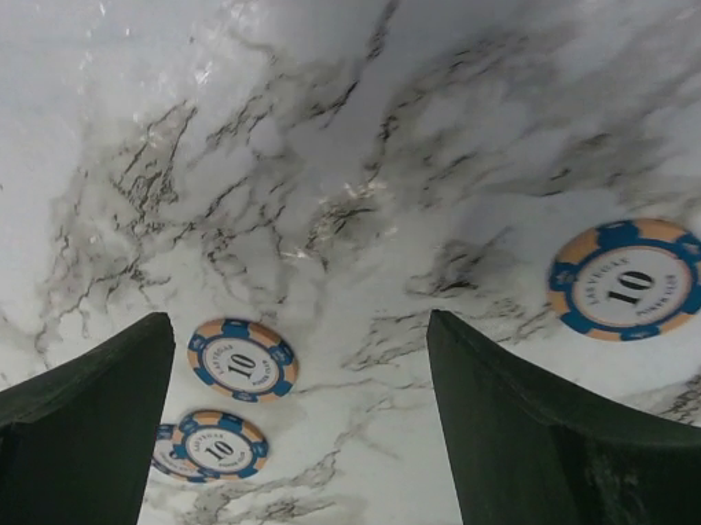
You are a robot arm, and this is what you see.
Determine whether the spot at pixel x=356, y=17 is located at a distance greater than 4.8cm from the camera. Answer yes or no.
=> Yes
Range to the spot at pixel x=560, y=62?
=> I'd estimate 11.6cm.
If you stretched a string from the spot at pixel x=322, y=66 straight to the spot at pixel x=560, y=62, how long would it be?
=> The distance is about 5.2cm.
closer one? the spot at pixel x=156, y=220 / the spot at pixel x=176, y=88
=> The spot at pixel x=176, y=88 is closer.
